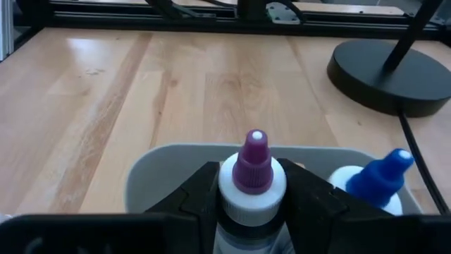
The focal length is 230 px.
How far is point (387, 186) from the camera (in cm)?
7.5
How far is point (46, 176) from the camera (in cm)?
19.6
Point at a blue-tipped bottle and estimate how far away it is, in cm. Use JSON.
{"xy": [373, 183], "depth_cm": 7.7}
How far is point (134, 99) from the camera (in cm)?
26.9
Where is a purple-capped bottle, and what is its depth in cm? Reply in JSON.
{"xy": [252, 178], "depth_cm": 8.0}
